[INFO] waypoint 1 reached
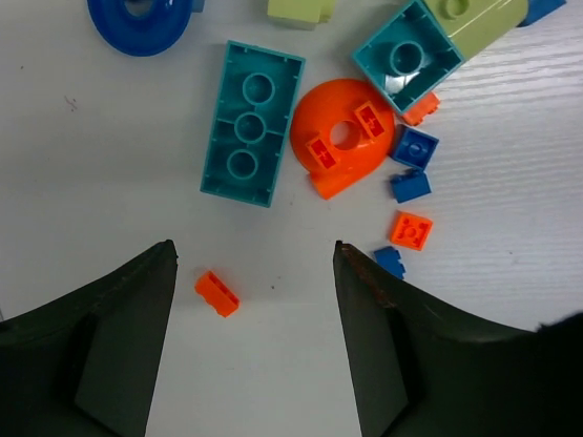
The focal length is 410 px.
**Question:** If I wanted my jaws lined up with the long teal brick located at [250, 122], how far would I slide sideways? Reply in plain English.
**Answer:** 0.002 metres left.

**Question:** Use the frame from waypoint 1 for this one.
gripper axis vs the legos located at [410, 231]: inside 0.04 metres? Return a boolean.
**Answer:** False

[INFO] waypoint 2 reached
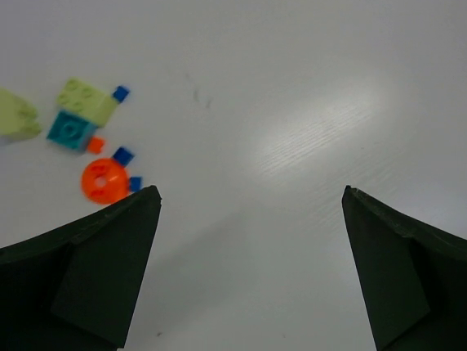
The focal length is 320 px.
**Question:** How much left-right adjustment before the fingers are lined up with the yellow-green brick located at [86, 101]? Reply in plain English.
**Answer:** My estimate is 0.169 metres left.

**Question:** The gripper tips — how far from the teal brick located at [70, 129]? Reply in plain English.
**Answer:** roughly 0.250 metres

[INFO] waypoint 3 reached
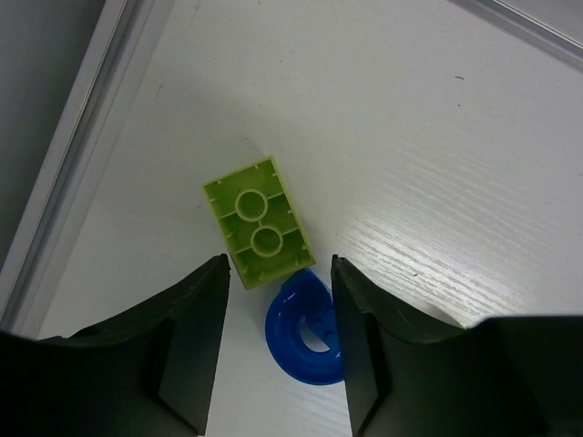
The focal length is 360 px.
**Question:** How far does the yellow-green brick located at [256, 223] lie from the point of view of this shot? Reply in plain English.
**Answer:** 0.147 metres, roughly.

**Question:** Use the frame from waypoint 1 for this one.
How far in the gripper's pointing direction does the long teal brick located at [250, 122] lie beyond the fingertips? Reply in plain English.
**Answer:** Around 0.056 metres forward.

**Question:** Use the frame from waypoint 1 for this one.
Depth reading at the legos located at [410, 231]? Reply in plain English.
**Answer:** The depth is 0.200 metres.

